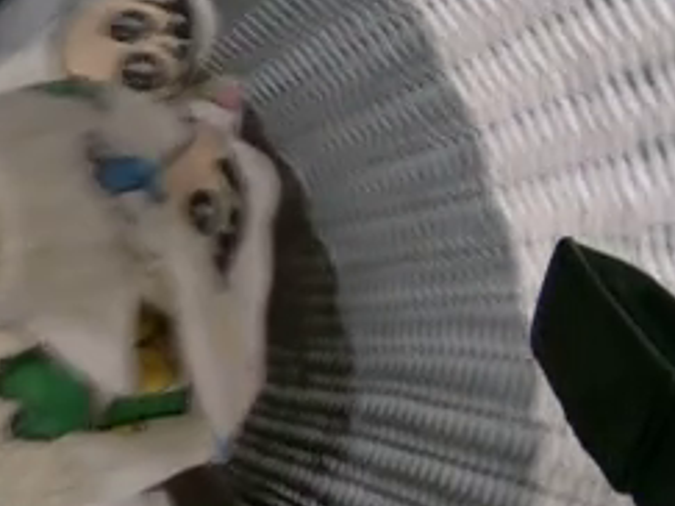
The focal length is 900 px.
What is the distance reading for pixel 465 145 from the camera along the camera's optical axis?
49.1cm

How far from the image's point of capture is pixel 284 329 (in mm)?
637

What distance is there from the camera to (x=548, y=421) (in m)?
0.512

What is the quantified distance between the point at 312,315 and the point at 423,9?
243 millimetres

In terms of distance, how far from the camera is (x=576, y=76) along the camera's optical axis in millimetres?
430

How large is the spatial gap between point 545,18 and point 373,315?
236 millimetres

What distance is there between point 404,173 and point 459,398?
139 millimetres

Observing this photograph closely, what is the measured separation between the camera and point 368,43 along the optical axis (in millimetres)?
490

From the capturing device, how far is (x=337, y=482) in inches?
24.23

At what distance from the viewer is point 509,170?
18.84 inches

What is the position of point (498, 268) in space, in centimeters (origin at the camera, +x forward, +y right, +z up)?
(50.9, 8.2, -0.9)

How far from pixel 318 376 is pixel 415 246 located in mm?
138

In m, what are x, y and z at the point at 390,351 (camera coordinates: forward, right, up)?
(0.596, 0.030, -0.063)

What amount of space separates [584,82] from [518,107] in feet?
0.124

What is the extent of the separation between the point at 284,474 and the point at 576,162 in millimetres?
305

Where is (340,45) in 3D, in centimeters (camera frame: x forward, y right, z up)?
(50.2, -0.2, 11.2)

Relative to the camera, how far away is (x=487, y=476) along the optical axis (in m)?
0.538

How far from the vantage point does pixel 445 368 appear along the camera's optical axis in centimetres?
56.3
